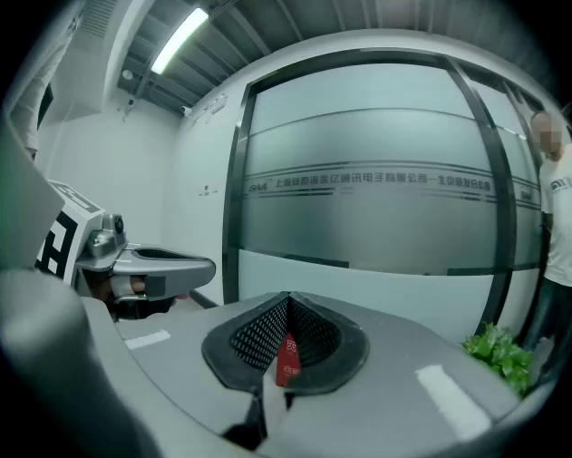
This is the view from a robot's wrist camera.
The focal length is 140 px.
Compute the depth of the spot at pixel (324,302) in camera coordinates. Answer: About 8.8 cm.
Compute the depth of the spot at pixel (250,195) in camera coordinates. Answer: About 110.4 cm.
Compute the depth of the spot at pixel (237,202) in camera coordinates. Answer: About 112.6 cm.
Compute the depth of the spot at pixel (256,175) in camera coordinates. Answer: About 107.5 cm.
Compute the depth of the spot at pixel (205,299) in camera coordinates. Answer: About 134.6 cm.
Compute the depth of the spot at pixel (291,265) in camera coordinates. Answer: About 93.0 cm.
